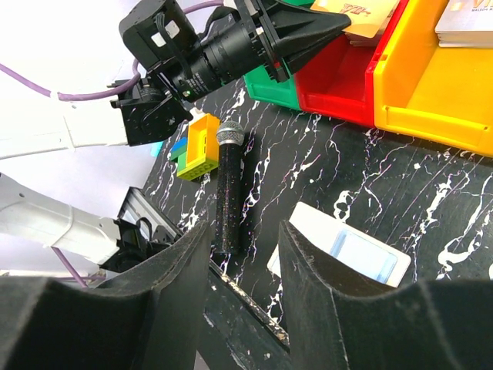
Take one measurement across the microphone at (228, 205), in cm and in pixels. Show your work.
Physical size ~ 22.0 cm
Opposite edges: (228, 252), (230, 122)
Size in pixels = sqrt((230 - 228)**2 + (252 - 122)**2) = 130 px
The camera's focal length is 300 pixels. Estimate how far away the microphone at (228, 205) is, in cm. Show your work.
Depth = focal length * physical size / size in pixels = 300 * 22.0 / 130 = 50.8 cm
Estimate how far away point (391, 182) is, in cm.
34.8
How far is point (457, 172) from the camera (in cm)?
30.4
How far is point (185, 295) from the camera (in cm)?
8.4
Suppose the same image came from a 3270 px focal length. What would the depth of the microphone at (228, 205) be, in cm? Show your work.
Depth = focal length * physical size / size in pixels = 3270 * 22.0 / 130 = 553.4 cm
